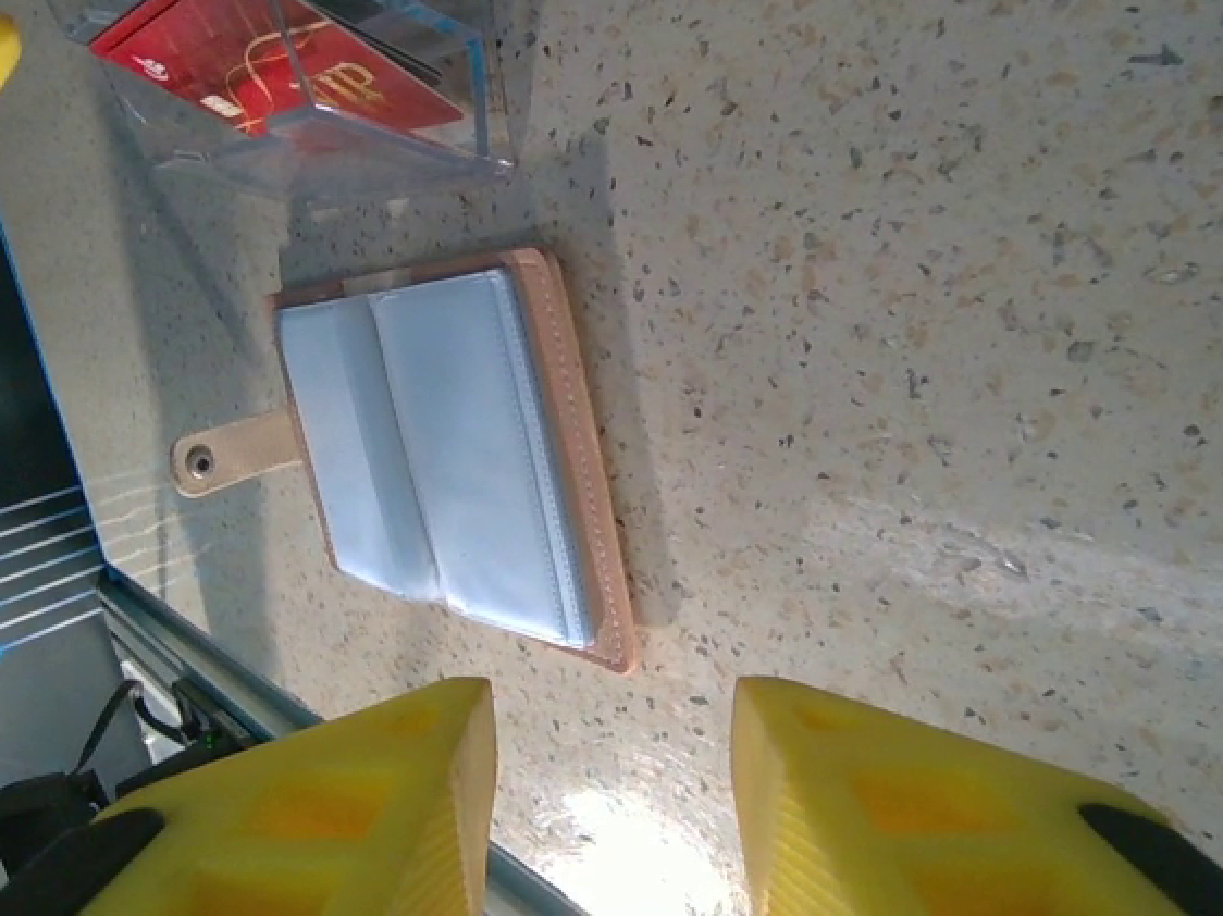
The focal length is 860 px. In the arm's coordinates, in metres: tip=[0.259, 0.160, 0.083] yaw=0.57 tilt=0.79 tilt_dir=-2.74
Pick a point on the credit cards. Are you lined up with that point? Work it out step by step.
Credit cards: pixel (260, 55)
Where the gripper would land, going straight down: (926, 500)
Offset right in the image ≈ -0.142 m
Offset up in the image ≈ 0.075 m
Image right, in the arm's axes = (cos(yaw), sin(yaw)) = (cos(0.57), sin(0.57)) = (0.842, 0.540)
Image up, in the arm's axes = (-sin(yaw), cos(yaw)) = (-0.540, 0.842)
Move = offset right * image right + offset up * image up = -0.142 * (0.842, 0.540) + 0.075 * (-0.540, 0.842) = (-0.160, -0.014) m
Goal = tip + move = (0.259, 0.160) + (-0.160, -0.014) = (0.099, 0.146) m
Length of the move = sqrt((-0.160)^2 + (-0.014)^2) = 0.161 m
Lined up (within 0.02 m)? 0.161 >= 0.02, so no
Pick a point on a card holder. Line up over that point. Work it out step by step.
Card holder: pixel (447, 447)
Where the gripper would land, going straight down: (926, 500)
Offset right in the image ≈ -0.126 m
Offset up in the image ≈ -0.023 m (measured in the arm's xy plane; from this camera angle, the point appears above the landing spot)
Image right, in the arm's axes = (cos(yaw), sin(yaw)) = (cos(0.57), sin(0.57)) = (0.842, 0.540)
Image up, in the arm's axes = (-sin(yaw), cos(yaw)) = (-0.540, 0.842)
Move = offset right * image right + offset up * image up = -0.126 * (0.842, 0.540) + (-0.023) * (-0.540, 0.842) = (-0.094, -0.087) m
Goal = tip + move = (0.259, 0.160) + (-0.094, -0.087) = (0.165, 0.073) m
Length of the move = sqrt((-0.094)^2 + (-0.087)^2) = 0.128 m
Lined up already (within 0.02 m)? 0.128 >= 0.02, so no
